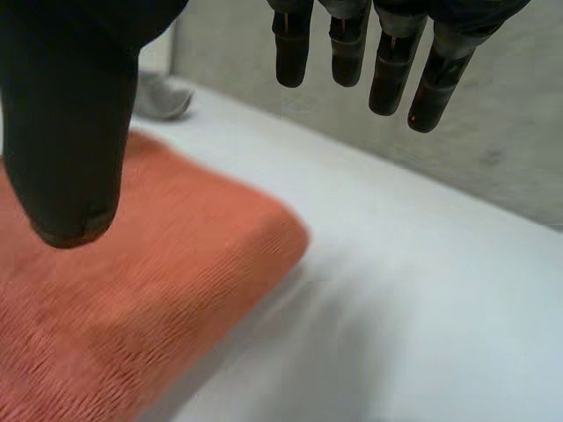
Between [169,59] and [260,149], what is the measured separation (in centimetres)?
55.9

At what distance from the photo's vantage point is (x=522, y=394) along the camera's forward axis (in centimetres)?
20.7

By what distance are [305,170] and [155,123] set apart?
201 millimetres

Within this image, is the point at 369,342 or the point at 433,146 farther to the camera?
the point at 433,146

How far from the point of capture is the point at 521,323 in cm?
26.7

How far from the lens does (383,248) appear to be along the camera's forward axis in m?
0.311

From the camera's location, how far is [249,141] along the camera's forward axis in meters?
0.464

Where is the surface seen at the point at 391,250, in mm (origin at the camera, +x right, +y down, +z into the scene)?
(102, 38, 313)

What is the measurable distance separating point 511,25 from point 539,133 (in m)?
0.165

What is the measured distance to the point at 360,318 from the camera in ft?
0.751

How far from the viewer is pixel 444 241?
354 millimetres

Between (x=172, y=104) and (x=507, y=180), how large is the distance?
1.774 feet

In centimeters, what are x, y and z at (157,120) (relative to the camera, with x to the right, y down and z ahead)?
(-15.9, -11.6, 45.4)

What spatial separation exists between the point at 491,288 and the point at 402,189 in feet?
0.599

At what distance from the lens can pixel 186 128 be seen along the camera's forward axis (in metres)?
0.449

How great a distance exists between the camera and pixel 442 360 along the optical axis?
8.47 inches

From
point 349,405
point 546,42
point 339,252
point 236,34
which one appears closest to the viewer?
point 349,405

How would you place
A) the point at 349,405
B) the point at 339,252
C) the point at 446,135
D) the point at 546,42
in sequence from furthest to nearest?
the point at 446,135 → the point at 546,42 → the point at 339,252 → the point at 349,405

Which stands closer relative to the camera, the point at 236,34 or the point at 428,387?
the point at 428,387

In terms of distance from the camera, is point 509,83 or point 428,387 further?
point 509,83

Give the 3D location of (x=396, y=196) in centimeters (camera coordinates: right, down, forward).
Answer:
(14.5, -1.4, 42.6)

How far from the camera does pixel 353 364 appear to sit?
19.7 cm
